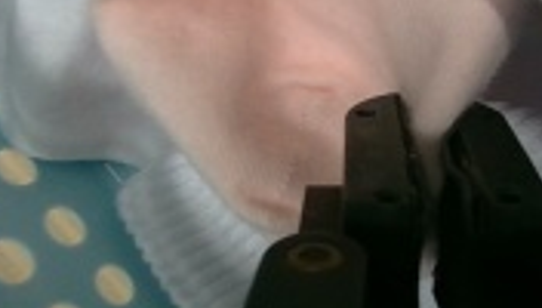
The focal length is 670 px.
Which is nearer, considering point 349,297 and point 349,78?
point 349,297

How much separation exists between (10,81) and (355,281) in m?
0.094

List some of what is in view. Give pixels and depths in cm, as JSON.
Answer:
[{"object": "pink sock", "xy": [324, 32], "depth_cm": 8.8}]

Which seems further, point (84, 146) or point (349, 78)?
point (84, 146)

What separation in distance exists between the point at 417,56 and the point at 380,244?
0.024 m

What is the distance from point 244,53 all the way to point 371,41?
0.097 ft

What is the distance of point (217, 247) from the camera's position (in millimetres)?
138

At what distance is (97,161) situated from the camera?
14.9cm

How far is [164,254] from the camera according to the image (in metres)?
0.141

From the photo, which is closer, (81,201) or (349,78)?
(349,78)

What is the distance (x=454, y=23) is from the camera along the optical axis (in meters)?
0.076

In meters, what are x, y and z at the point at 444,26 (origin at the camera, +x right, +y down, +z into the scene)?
(0.021, -0.015, 0.078)

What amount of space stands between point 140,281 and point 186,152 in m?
0.041

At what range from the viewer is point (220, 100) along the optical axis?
11.1 centimetres

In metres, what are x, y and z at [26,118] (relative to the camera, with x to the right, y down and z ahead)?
(-0.047, -0.007, 0.137)

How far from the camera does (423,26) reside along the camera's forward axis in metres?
0.080

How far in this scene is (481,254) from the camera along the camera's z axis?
7.4cm

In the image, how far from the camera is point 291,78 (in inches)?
3.84
